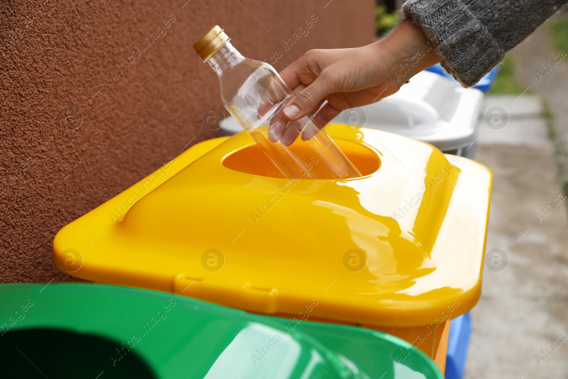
depth from camera for the spot at (147, 3)
Measure in centimetres.
84.2 centimeters
depth from camera for the clear plastic bottle seen at (267, 113)
Measure in centimetres.
72.4 centimeters
depth from camera for the white bin lid seen at (416, 112)
Measure in centimetres.
87.1 centimeters
depth from camera for the yellow bin lid seen at (299, 233)
Measure in centimetres.
58.6 centimeters
depth from camera for the gold bottle cap seen at (210, 42)
Measure in centimetres.
61.2 centimeters
depth from camera for the spot at (379, 59)
Measure in centimetres.
68.5 centimeters
depth of the spot at (344, 196)
Measure in centimetres.
60.5 centimeters
Distance, the clear plastic bottle seen at (267, 113) to the white bin lid seen at (416, 112) (centimetres)?
24.5 centimeters
